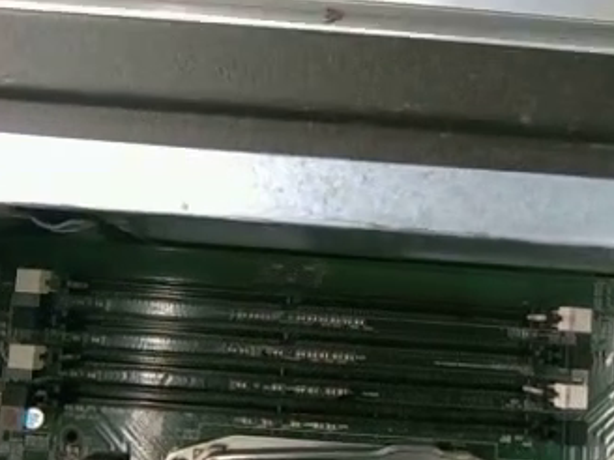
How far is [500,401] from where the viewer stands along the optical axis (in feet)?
0.681

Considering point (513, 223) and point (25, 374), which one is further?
point (25, 374)

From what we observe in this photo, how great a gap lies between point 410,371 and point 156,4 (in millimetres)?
152

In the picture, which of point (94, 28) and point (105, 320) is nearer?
point (94, 28)

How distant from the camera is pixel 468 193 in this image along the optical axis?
0.069 m

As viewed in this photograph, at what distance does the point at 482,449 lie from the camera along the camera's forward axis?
0.208m

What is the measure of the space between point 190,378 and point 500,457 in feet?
0.301

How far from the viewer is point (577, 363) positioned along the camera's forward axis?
0.193 metres

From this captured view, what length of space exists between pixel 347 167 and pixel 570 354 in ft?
0.479

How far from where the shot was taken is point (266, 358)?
0.215 m

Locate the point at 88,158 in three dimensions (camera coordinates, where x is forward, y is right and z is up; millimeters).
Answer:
(72, -20, 7)

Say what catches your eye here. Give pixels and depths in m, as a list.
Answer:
- metal case wall (380, 101): 0.069 m

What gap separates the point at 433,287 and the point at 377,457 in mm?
51

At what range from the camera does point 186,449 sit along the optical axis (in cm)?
21.4

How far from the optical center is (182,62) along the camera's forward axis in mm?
71

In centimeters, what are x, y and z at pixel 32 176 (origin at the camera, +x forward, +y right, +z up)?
(7.2, -2.6, 0.5)

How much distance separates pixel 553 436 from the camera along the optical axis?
207mm
